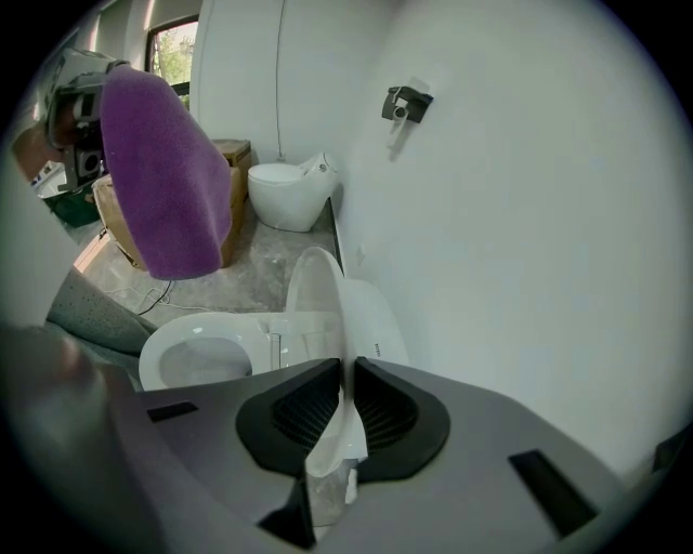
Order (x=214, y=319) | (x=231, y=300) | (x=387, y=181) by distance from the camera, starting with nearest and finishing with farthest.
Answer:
(x=214, y=319)
(x=387, y=181)
(x=231, y=300)

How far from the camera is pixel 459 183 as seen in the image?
314 millimetres

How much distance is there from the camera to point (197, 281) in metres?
0.800

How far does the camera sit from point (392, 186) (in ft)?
1.938

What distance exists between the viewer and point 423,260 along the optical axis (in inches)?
17.24

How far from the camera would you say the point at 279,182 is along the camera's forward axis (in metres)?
0.938

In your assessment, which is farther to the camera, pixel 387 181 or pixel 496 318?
pixel 387 181

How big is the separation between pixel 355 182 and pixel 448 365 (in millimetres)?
1080

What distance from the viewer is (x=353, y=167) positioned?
3.400 ft

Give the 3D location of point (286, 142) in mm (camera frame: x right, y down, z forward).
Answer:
(-566, -1254, 1171)

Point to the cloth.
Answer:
(162,174)

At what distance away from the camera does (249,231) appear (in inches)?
45.56

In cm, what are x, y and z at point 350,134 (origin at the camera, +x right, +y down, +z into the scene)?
(1.4, -126.4, 114.2)

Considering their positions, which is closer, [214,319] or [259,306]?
[214,319]

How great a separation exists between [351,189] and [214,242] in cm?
110.6

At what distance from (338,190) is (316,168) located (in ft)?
1.688

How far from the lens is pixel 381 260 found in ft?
2.160

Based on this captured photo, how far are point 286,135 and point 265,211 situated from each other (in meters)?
0.771
